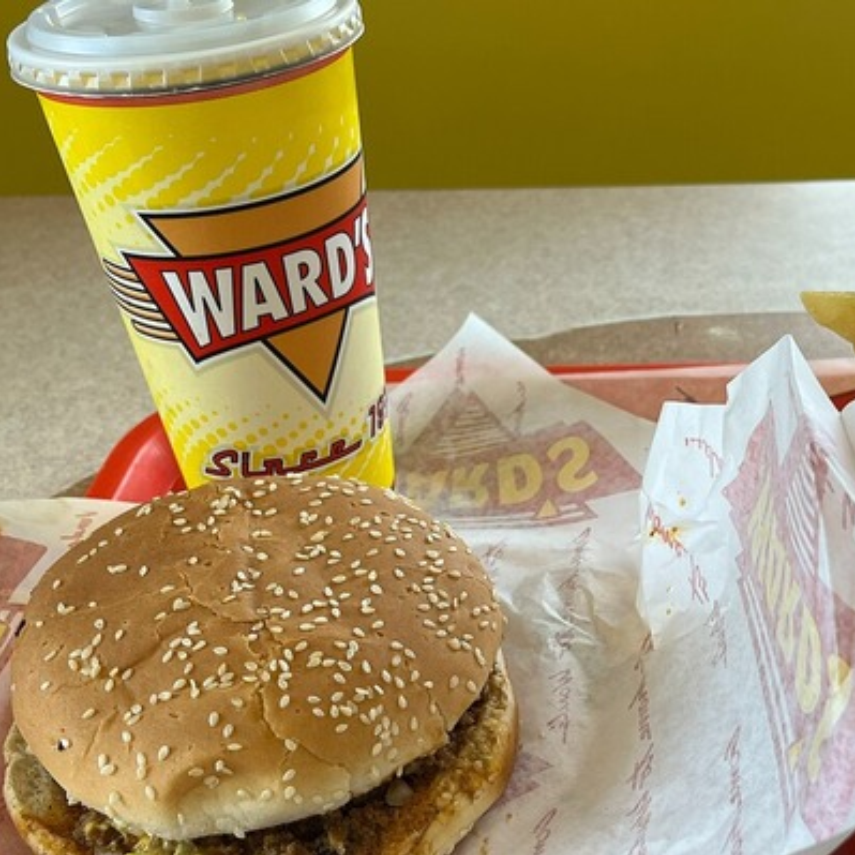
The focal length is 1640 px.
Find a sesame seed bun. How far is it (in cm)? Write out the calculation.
Pixel: (256, 665)
Opposite edges: (16, 703), (504, 626)
Span in the image = sqrt((504 - 16)^2 + (703 - 626)^2) = 494 px
True span ≈ 11.7 cm
Distance from the camera = focal length * true span / span in the image = 1640 * 11.7 / 494 = 38.8 cm
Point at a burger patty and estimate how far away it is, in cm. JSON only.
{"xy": [290, 845], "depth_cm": 37.6}
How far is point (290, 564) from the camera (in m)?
0.408
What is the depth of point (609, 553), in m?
0.480
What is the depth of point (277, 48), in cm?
39.7
